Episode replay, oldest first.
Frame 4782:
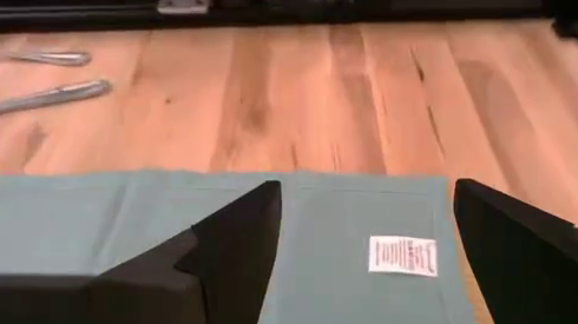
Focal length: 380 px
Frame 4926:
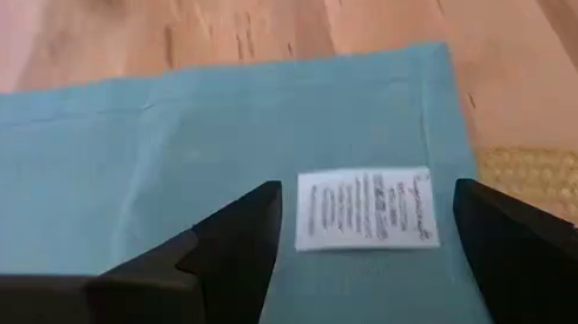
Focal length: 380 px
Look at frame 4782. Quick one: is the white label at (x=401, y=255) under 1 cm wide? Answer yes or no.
No.
